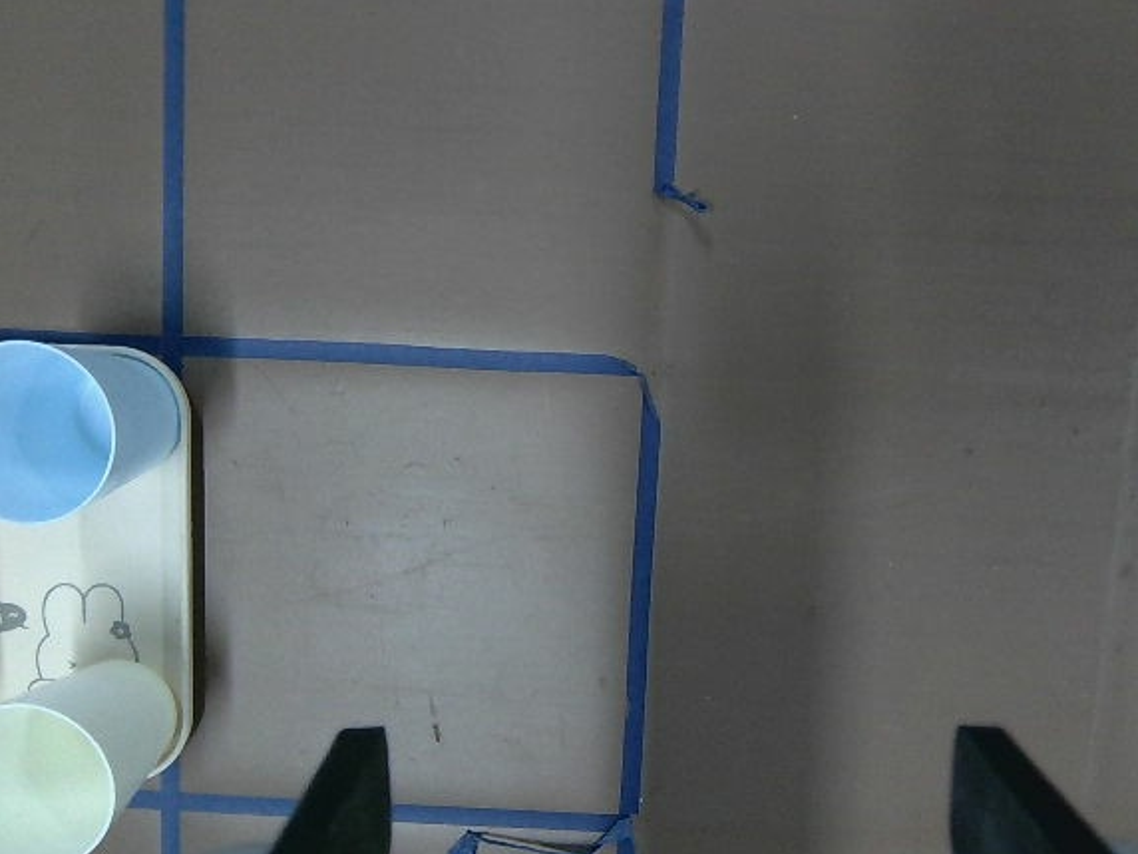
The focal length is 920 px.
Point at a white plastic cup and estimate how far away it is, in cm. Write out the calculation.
Position in the image: (60, 757)
Opposite edges: (37, 687), (98, 843)
Span in the image = √((98 − 37)² + (843 − 687)²) = 168 px
Real span ≈ 7.5 cm
Depth = focal length × real span ÷ span in the image = 920 × 7.5 ÷ 168 = 41.1 cm
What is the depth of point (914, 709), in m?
0.476
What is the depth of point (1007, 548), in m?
0.467
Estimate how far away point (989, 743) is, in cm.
13.8
